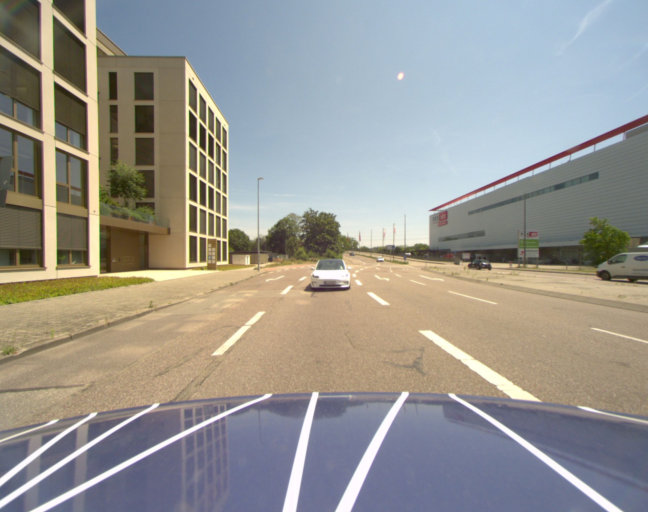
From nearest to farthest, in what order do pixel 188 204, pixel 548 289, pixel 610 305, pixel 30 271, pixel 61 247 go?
1. pixel 610 305
2. pixel 548 289
3. pixel 30 271
4. pixel 61 247
5. pixel 188 204

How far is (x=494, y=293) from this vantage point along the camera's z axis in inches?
455

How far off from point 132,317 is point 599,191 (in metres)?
93.1

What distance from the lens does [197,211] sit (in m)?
31.2

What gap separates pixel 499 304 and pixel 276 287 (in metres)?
10.3

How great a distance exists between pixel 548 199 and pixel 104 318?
10362 centimetres

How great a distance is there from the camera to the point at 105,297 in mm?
10866

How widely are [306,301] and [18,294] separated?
11.3 metres

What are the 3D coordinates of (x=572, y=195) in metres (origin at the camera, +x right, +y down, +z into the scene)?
(65.12, -15.72, 72.51)

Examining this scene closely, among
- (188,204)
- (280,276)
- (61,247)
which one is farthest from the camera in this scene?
(188,204)

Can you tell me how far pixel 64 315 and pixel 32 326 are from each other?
1345 millimetres

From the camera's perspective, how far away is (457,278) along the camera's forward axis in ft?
61.1

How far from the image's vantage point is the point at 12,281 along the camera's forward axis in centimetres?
1174

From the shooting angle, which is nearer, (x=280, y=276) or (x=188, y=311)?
(x=188, y=311)

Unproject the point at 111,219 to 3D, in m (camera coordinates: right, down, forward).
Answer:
(-16.41, -2.77, 19.87)

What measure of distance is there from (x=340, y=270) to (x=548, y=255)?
92596 mm

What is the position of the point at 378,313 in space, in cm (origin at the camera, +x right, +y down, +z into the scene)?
(154, 166, 770)

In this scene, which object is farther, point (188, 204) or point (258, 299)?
point (188, 204)

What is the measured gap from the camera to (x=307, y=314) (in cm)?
784

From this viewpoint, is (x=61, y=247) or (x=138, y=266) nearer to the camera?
(x=61, y=247)

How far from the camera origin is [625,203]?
197ft

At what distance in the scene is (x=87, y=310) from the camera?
8511 millimetres

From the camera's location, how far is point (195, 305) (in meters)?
10.1
